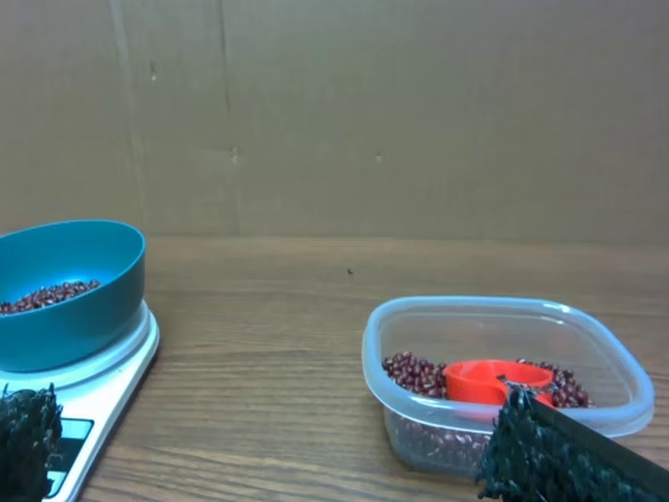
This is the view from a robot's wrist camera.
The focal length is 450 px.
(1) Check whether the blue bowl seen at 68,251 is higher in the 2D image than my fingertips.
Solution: Yes.
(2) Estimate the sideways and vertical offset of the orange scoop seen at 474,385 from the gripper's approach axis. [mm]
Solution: Move the gripper 117 mm right and 118 mm down.
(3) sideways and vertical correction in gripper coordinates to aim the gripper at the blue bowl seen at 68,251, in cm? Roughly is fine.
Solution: To center the blue bowl seen at 68,251 on the tool axis, the gripper moves 21 cm left and 11 cm down.
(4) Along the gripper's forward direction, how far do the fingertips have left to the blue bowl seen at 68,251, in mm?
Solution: The blue bowl seen at 68,251: 323 mm.
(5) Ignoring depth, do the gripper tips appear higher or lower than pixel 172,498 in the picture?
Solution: The gripper tips are higher in the picture.
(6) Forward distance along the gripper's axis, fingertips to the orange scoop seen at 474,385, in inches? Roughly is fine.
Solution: 6 in or so.
